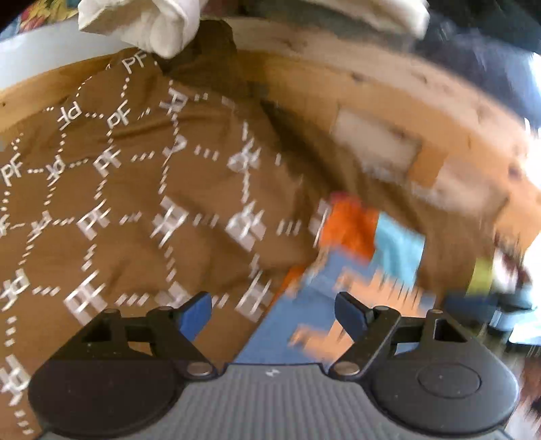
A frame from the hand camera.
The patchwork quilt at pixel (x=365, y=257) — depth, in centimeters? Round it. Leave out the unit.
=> 20
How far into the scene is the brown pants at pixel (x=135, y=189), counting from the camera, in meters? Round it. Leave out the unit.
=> 0.18
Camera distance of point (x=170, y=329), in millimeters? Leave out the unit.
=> 77
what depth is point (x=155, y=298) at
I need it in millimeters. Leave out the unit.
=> 157
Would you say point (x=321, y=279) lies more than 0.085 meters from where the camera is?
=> Yep.
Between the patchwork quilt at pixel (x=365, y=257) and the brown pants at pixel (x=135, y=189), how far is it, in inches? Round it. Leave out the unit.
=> 8
